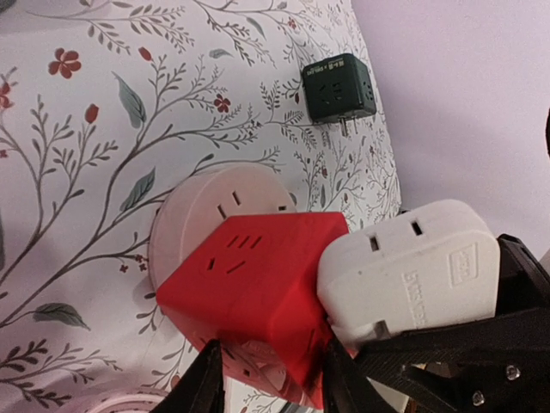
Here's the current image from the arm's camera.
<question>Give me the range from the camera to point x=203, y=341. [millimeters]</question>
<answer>109 millimeters.</answer>
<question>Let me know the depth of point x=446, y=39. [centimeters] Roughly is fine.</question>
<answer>46 centimeters.</answer>
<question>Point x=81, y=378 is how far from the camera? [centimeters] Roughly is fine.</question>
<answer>10 centimeters.</answer>
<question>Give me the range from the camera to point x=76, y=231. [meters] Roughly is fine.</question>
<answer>0.11 meters.</answer>
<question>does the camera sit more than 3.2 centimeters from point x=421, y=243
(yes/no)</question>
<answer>Yes.</answer>
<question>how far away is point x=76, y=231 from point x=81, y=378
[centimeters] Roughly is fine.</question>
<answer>7 centimeters.</answer>
